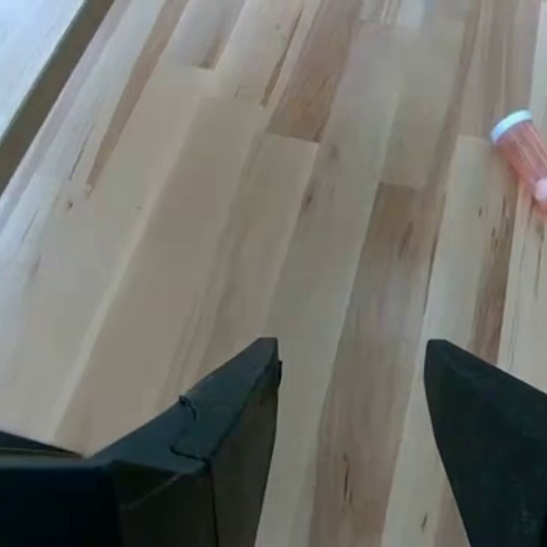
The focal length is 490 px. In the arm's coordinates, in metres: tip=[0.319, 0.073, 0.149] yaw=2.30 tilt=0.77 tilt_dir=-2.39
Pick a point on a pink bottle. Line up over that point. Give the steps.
Pink bottle: pixel (517, 137)
Going straight down, the gripper lands at: (344, 440)
Error right in the image ≈ 0.110 m
Error up in the image ≈ 0.176 m
Image right, in the arm's axes = (cos(yaw), sin(yaw)) = (cos(2.30), sin(2.30)) = (-0.666, 0.746)
Image up, in the arm's axes = (-sin(yaw), cos(yaw)) = (-0.746, -0.666)
Move = error right × image right + error up × image up = 0.110 × (-0.666, 0.746) + 0.176 × (-0.746, -0.666) = (-0.205, -0.035) m
New position = tip + move = (0.319, 0.073) + (-0.205, -0.035) = (0.114, 0.038) m
Distance to move = √((-0.205)² + (-0.035)²) = 0.208 m
Lined up already (within 0.02 m)? 0.208 ≥ 0.02, so no
